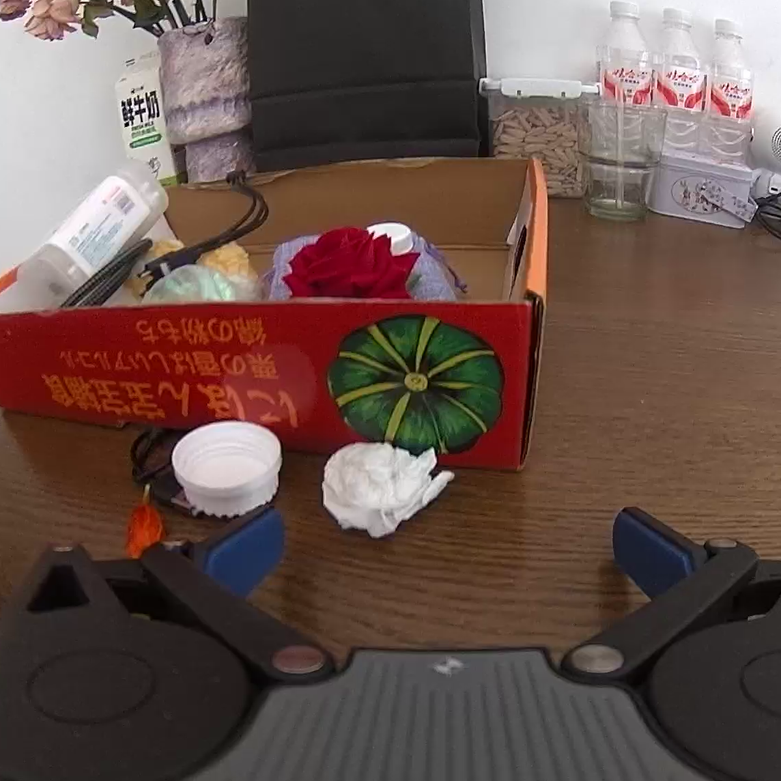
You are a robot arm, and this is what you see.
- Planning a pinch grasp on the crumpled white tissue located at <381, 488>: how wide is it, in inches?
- Something like 1.3 inches.
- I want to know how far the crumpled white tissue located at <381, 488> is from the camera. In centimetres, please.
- The crumpled white tissue located at <381, 488> sits about 15.8 centimetres away.
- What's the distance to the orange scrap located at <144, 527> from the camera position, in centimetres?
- That's 15.0 centimetres.
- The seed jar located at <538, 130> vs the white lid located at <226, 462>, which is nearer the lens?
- It looks like the white lid is nearer.
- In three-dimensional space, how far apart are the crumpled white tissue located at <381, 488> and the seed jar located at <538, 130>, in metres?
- My estimate is 0.423 metres.
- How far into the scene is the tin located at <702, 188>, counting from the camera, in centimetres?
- 42.1 centimetres, roughly.
